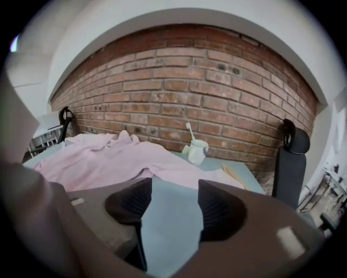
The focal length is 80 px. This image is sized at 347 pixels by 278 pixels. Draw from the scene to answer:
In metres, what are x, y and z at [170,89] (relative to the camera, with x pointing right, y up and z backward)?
(-0.015, 0.219, -0.341)

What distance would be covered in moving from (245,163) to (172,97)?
53.1 cm

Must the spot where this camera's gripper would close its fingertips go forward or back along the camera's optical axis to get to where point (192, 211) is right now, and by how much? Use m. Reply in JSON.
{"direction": "forward", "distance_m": 0.051}

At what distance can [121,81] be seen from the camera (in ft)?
1.195

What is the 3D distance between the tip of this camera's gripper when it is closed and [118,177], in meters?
0.193

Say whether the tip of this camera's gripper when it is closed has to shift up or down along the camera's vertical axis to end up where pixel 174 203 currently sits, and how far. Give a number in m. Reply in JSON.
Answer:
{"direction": "down", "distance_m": 0.113}

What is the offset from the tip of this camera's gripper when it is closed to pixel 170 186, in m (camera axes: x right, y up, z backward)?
(-0.004, -0.093, -0.120)

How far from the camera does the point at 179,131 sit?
393 mm

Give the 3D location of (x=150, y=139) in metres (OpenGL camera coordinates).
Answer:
(-0.127, -0.003, -0.437)

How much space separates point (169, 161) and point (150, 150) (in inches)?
4.36

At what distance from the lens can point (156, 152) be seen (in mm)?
390

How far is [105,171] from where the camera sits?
0.206 metres

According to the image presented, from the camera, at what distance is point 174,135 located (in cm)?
40.4

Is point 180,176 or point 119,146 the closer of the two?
point 180,176

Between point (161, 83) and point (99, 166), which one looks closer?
point (99, 166)

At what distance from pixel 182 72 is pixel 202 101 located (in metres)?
0.158

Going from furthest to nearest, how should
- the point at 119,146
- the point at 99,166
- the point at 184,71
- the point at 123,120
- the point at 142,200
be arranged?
the point at 123,120 → the point at 119,146 → the point at 184,71 → the point at 99,166 → the point at 142,200

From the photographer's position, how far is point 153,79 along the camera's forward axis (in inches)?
13.30

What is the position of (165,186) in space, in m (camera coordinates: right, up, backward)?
(-0.024, -0.145, -0.225)

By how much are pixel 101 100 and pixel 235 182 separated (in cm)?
85.9

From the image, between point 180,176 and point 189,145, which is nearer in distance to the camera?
point 180,176

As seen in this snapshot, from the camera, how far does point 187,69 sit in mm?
298

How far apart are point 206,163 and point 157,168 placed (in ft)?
0.728

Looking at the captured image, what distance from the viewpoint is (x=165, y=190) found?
21.3 centimetres

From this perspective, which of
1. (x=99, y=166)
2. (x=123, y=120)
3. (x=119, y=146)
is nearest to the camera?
(x=99, y=166)

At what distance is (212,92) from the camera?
0.311m

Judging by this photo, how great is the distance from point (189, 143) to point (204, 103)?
206 mm
